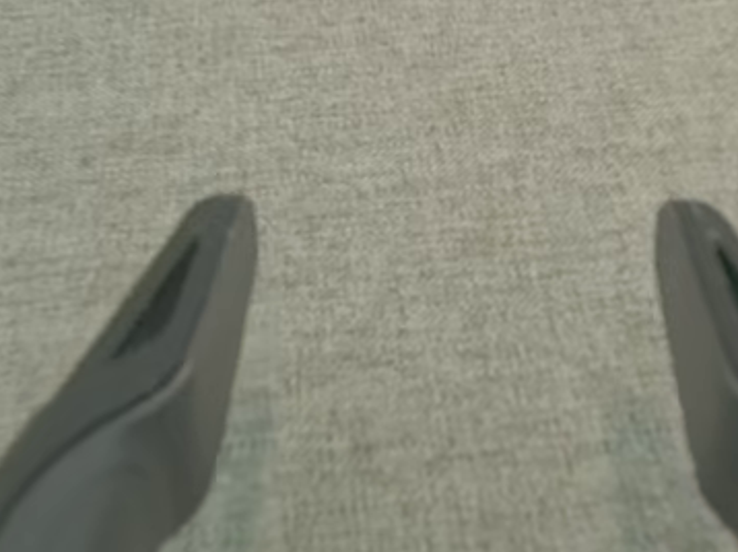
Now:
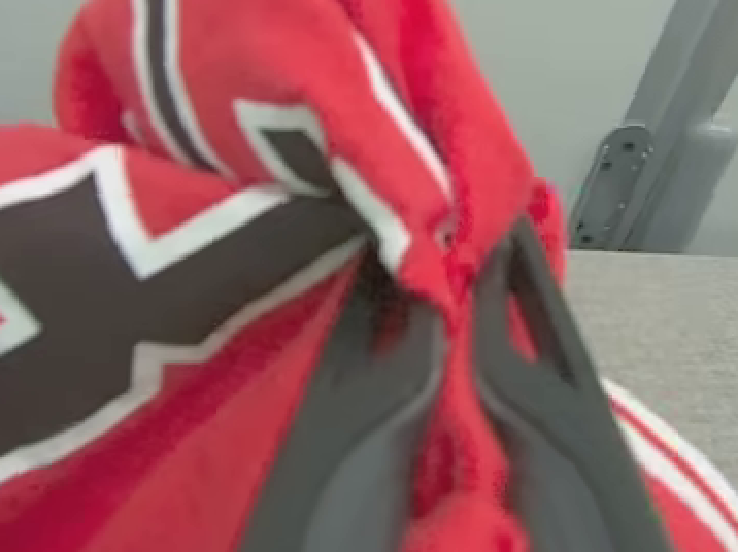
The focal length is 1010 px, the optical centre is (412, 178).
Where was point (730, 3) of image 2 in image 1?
out of view
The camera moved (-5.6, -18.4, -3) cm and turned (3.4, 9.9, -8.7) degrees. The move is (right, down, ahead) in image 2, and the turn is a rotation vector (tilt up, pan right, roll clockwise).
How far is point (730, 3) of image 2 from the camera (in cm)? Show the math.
Match in image 1: out of view, so can't triangulate
Depth by eye ≈ 63.6 cm
